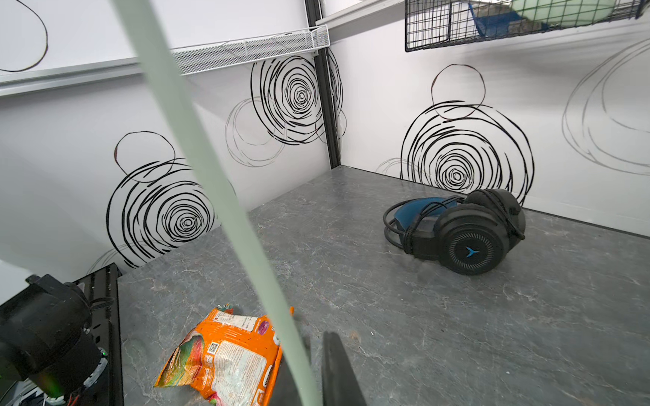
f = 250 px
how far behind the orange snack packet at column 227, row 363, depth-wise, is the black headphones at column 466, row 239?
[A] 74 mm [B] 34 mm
[A] 74 mm

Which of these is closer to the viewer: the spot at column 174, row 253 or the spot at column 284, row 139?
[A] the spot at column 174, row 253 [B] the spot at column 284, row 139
[A] the spot at column 174, row 253

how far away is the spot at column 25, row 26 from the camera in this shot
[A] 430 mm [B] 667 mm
[A] 430 mm

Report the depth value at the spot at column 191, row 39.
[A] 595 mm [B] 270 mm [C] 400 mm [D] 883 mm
[A] 595 mm

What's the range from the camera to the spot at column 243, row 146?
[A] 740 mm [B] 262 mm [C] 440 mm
[A] 740 mm

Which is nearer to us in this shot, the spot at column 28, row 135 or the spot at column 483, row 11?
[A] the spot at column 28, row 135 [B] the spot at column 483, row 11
[B] the spot at column 483, row 11

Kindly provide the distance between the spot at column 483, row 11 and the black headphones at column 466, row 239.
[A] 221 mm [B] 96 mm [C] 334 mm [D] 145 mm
[C] 334 mm

